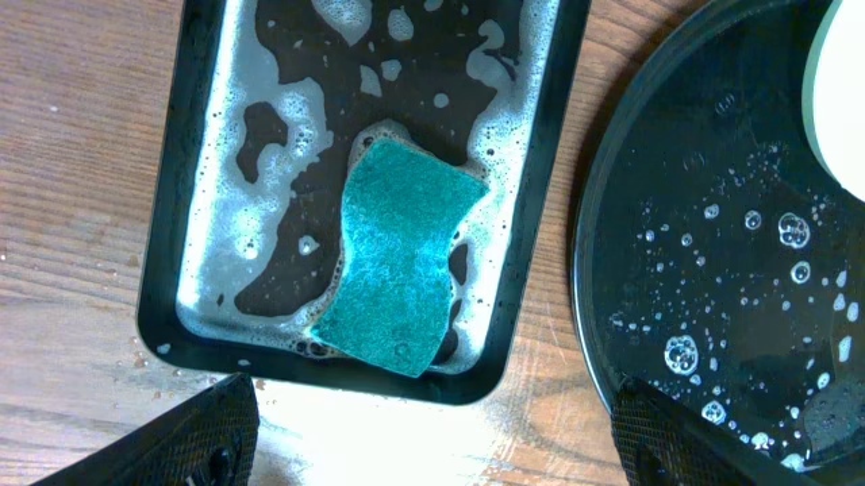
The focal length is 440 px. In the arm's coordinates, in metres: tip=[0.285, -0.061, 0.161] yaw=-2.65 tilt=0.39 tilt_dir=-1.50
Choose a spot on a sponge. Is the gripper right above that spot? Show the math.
Sponge: pixel (400, 257)
Where the gripper would land: (390, 279)
Error right in the image ≈ 0.006 m
Error up in the image ≈ 0.013 m
Image right, in the arm's axes = (cos(yaw), sin(yaw)) = (cos(-2.65), sin(-2.65)) = (-0.882, -0.472)
Image up, in the arm's axes = (-sin(yaw), cos(yaw)) = (0.472, -0.882)
Move = error right × image right + error up × image up = 0.006 × (-0.882, -0.472) + 0.013 × (0.472, -0.882) = (0.001, -0.014) m
New position = tip + move = (0.285, -0.061) + (0.001, -0.014) = (0.286, -0.075) m
Distance to move = √(0.001² + (-0.014)²) = 0.014 m
Lined up (within 0.02 m)? 0.014 < 0.02, so yes
